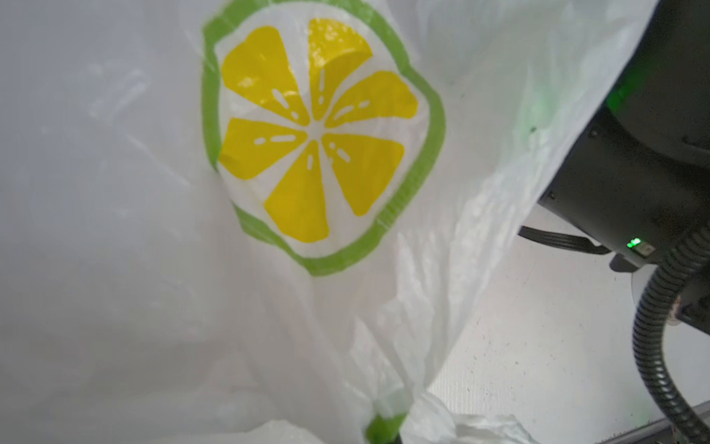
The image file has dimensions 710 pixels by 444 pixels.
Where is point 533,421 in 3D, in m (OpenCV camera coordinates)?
(0.171, 0.179, 0.336)

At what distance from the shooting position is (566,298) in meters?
0.374

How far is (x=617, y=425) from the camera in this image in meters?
0.392

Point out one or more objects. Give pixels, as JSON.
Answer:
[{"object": "plastic bag", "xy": [45, 163]}]

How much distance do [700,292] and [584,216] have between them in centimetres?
4.4

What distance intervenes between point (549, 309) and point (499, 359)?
0.271ft

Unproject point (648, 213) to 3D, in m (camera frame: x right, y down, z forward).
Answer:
(0.109, -0.003, 0.131)

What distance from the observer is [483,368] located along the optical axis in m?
0.316

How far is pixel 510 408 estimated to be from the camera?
12.83 inches

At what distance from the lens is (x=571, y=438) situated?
1.176 ft

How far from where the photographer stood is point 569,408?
360mm

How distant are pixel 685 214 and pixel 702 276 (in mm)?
23

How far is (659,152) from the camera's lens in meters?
0.114

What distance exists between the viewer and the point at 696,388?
47.5cm

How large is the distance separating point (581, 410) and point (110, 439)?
41.8cm
